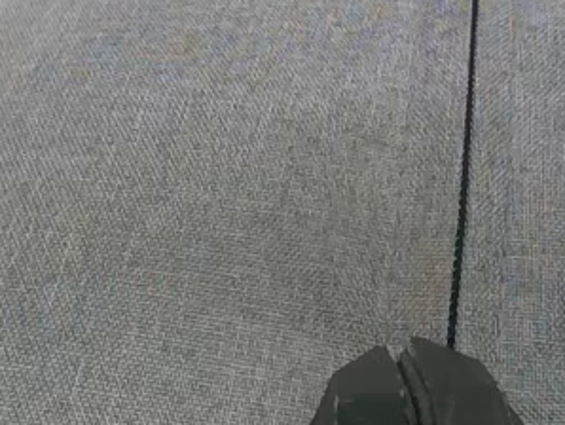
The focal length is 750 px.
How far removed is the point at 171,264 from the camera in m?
0.111

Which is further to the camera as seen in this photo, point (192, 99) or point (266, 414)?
point (192, 99)

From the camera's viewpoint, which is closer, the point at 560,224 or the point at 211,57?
the point at 560,224

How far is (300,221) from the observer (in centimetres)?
11.2

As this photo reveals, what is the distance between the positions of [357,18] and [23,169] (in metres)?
0.065

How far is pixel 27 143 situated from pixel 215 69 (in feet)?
0.114

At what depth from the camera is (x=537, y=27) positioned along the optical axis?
13.2 cm

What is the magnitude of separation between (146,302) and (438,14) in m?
0.075

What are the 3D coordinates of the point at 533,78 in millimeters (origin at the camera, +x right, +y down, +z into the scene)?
(41, -22, 123)

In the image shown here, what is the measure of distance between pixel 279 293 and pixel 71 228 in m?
0.036

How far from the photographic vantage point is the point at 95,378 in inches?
3.97

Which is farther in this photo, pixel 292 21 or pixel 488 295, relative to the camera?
pixel 292 21

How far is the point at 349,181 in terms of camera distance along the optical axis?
0.115m

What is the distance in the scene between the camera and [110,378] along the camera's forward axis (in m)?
0.101

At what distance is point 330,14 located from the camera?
14.3 cm

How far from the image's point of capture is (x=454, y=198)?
110 mm

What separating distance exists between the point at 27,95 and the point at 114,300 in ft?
0.173

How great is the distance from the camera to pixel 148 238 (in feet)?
0.377

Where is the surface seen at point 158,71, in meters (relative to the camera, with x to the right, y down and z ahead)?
(-0.022, -0.025, 0.140)

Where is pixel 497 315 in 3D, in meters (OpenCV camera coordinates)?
(0.028, 0.014, 0.097)

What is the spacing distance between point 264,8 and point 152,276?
63mm
